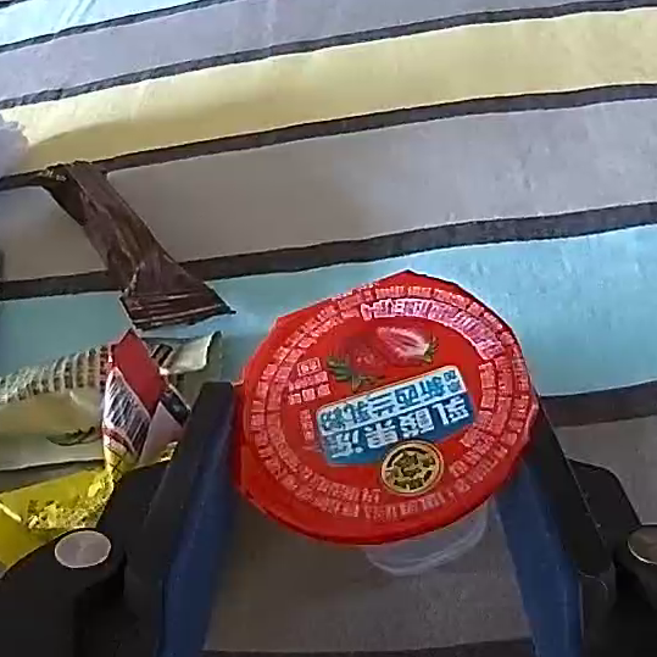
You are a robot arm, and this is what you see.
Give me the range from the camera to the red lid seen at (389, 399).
Close to 10.8 centimetres.
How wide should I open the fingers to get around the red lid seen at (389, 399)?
I'd say 4.5 centimetres.
